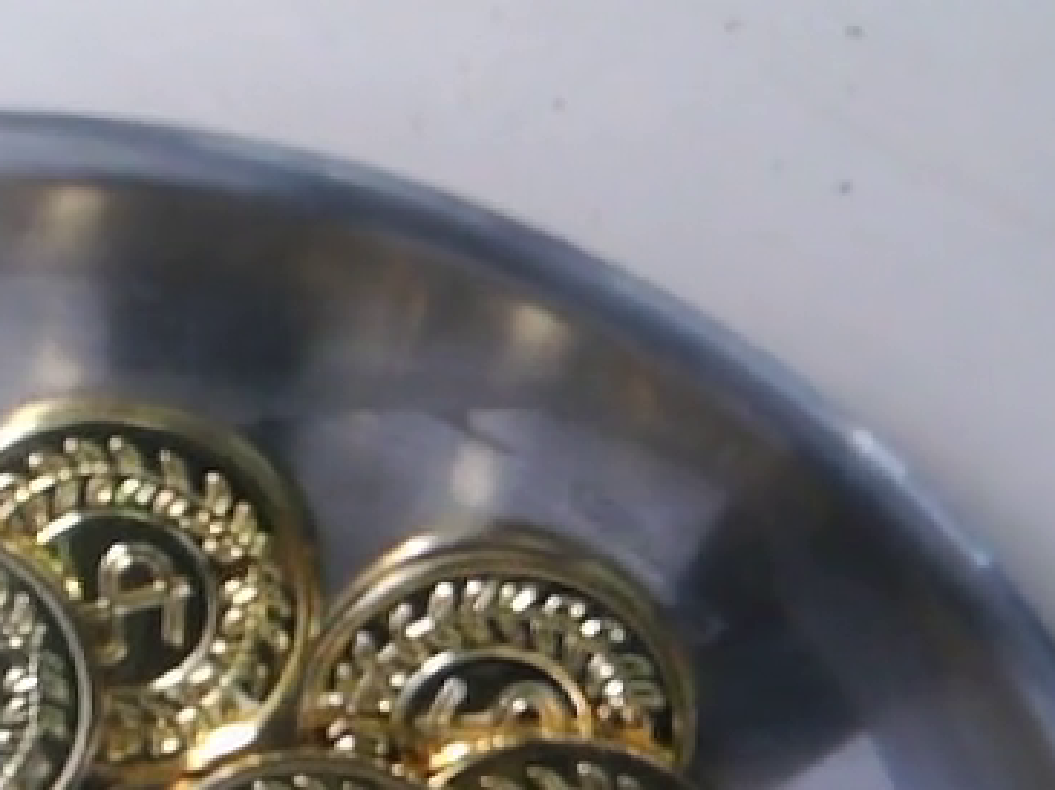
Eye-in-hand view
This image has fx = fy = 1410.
### Let me know the length of the gold coin seen at (x=468, y=644).
approximately 3.1 centimeters

